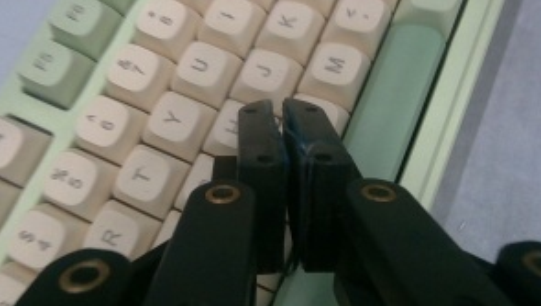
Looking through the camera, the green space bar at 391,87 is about 11.5 cm away.
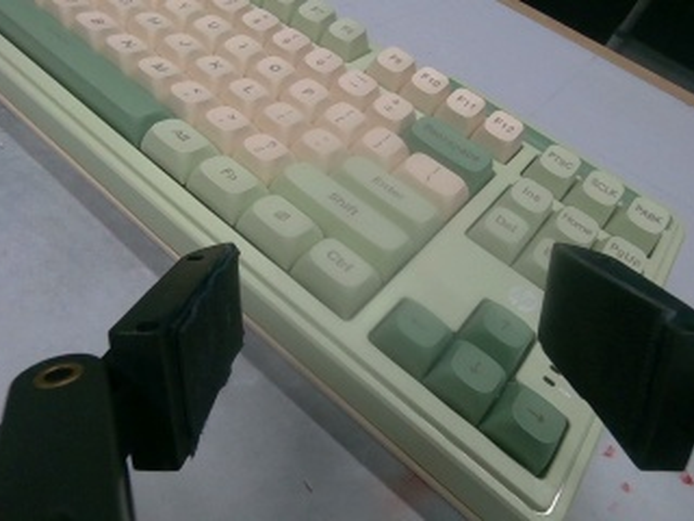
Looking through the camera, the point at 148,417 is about 6.8 cm away.
